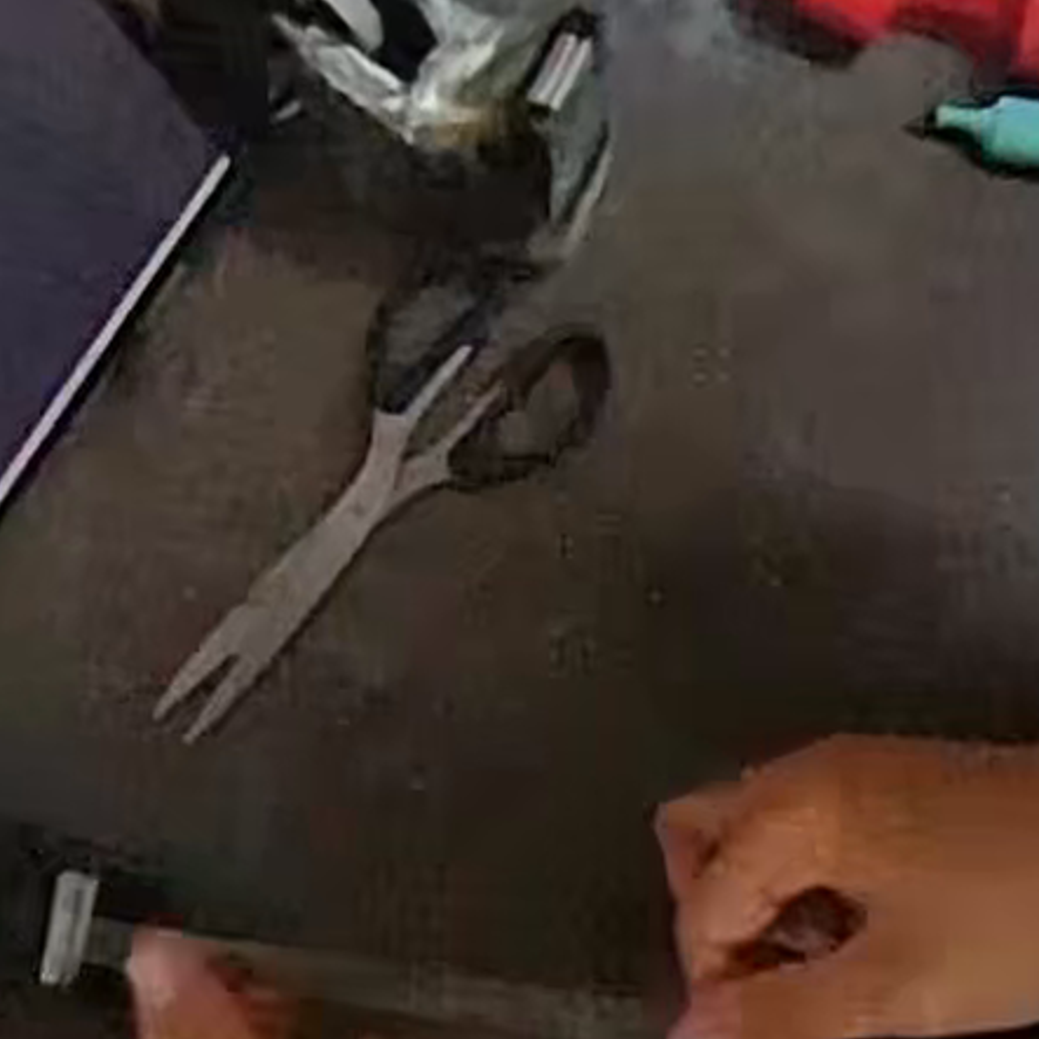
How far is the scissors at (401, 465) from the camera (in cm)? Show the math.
Opposite edges: (154, 709), (610, 353)
Physical span parallel to the image plane ≈ 20.2 cm
Apparent span = sqrt((610 - 154)^2 + (709 - 353)^2) = 579 px
Focal length ≈ 1830 px
Depth = focal length * physical span / apparent span = 1830 * 20.2 / 579 = 63.8 cm
